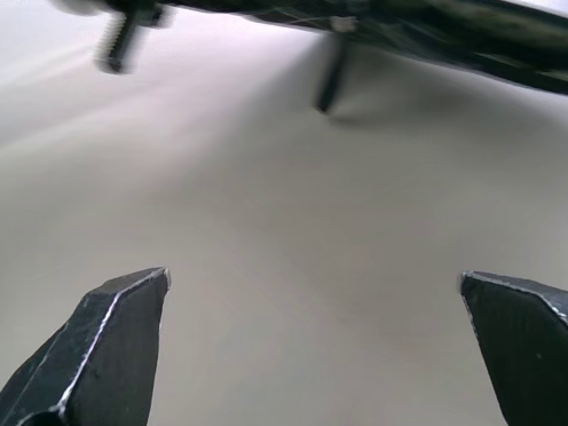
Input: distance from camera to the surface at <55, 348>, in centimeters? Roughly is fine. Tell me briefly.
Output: Measured from the camera, the surface at <55, 348> is 6 centimeters away.
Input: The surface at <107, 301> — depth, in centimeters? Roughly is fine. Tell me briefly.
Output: The distance from the camera to the surface at <107, 301> is 7 centimeters.
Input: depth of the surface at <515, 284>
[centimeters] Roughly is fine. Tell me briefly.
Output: From the viewpoint of this photo, the surface at <515, 284> is 8 centimeters away.
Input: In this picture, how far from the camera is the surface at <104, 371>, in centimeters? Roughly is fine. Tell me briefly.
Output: Along the camera's viewing axis, the surface at <104, 371> is 7 centimeters out.
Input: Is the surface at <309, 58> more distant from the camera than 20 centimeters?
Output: Yes.
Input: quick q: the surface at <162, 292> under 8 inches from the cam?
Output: Yes.
